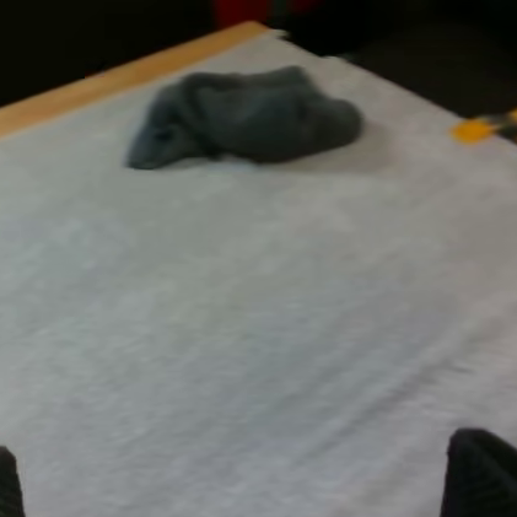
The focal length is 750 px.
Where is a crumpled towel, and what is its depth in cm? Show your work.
Pixel: (244, 112)
Edge pixels: (143, 121), (359, 111)
Size in the image = √((359 − 143)² + (121 − 111)²) = 216 px
Physical size ≈ 20.3 cm
Distance = focal length × physical size ÷ size in the image = 750 × 20.3 ÷ 216 = 70.5 cm
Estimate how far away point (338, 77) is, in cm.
80.8
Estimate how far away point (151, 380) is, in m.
0.499
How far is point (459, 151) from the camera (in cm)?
70.6
